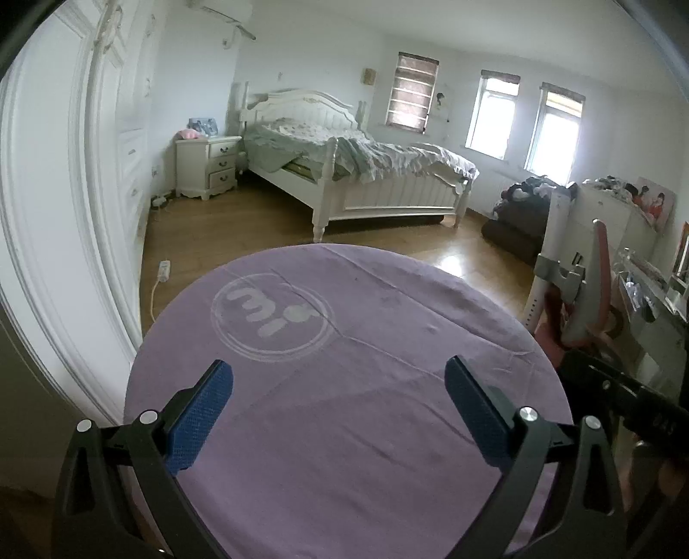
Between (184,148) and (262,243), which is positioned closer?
(262,243)

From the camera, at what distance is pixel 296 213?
7.172 ft

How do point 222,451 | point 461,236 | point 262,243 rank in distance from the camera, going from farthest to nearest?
point 461,236, point 262,243, point 222,451

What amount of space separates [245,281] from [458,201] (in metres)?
2.809

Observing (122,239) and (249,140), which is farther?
(249,140)

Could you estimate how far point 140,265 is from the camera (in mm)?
1106

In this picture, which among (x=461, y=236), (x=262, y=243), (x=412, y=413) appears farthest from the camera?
(x=461, y=236)

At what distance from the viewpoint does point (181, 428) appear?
0.064 metres

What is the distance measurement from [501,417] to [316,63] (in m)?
4.045

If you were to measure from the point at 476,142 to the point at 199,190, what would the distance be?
3702mm

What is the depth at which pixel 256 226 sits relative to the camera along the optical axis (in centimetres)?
189.2

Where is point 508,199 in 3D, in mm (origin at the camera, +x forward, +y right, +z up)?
(2384, 1882, 974)

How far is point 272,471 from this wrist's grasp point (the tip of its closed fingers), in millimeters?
131

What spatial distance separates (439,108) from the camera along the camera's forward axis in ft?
10.799

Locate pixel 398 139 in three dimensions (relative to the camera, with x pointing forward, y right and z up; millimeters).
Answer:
(3665, 952, 2342)

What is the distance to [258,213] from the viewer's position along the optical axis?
2116 millimetres

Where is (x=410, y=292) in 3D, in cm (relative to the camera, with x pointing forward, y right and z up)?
(42.1, 11.6, -0.8)

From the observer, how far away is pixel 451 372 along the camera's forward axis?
104 millimetres

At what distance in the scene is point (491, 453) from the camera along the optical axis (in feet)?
0.208

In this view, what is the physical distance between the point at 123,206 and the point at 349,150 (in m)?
1.331

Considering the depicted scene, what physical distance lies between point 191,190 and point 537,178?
12.076 ft

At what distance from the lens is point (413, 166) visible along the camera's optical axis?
185.3 cm

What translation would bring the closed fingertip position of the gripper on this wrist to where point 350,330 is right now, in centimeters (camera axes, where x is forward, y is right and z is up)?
(19.7, 1.4, -1.9)

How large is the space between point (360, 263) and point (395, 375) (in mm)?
230

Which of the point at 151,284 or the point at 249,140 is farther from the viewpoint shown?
the point at 249,140

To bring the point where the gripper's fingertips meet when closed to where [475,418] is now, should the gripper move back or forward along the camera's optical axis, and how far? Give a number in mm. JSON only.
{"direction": "back", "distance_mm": 52}

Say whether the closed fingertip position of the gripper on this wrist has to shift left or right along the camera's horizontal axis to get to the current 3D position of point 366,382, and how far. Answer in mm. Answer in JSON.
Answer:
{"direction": "right", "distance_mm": 29}
